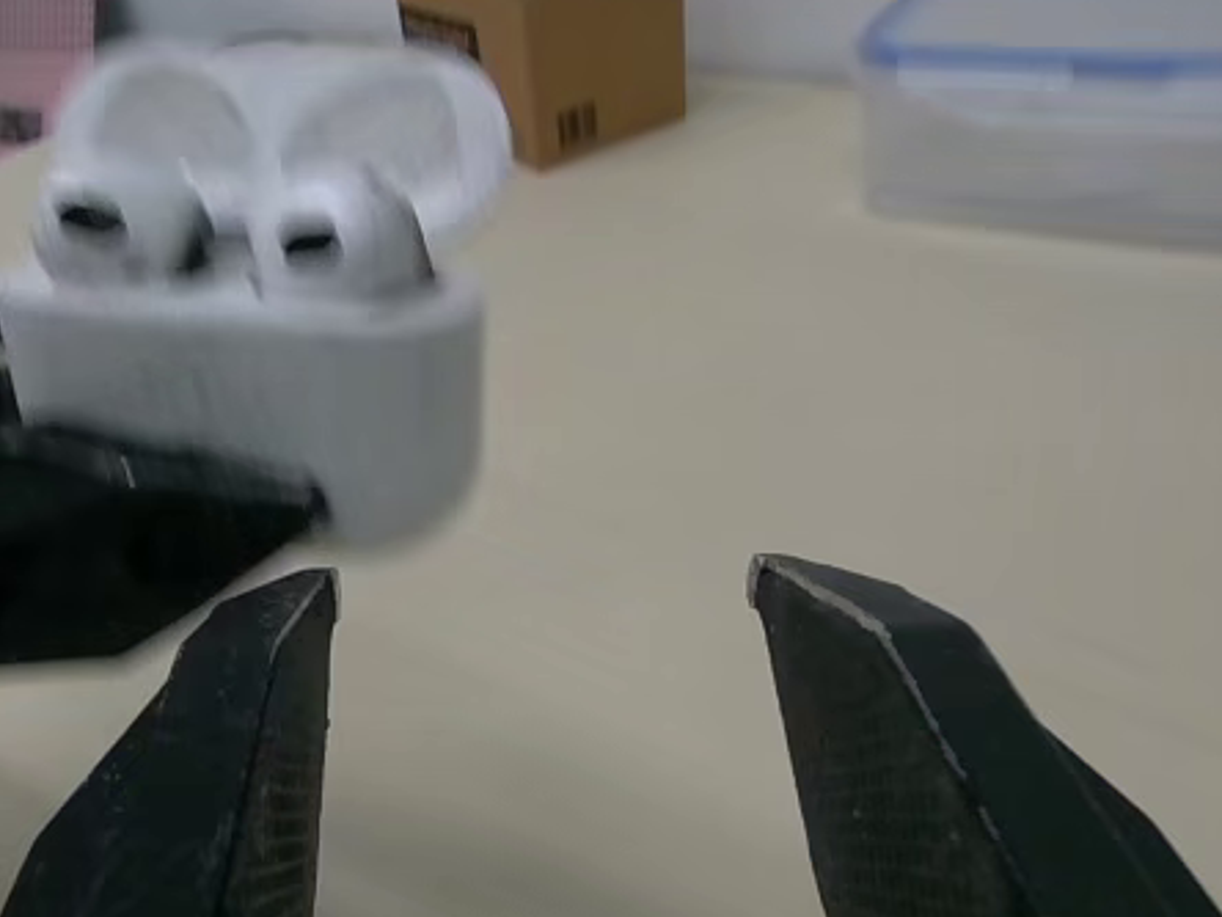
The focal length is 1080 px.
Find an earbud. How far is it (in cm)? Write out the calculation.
Pixel: (331, 232)
Opposite edges: (249, 232), (419, 232)
Span in pixels = 419 - 249 = 170 px
Real span ≈ 1.9 cm
Depth = focal length · real span / span in pixels = 1080 · 1.9 / 170 = 12.1 cm
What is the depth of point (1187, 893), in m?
0.06
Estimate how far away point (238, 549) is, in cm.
12.7
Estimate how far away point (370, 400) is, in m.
0.12
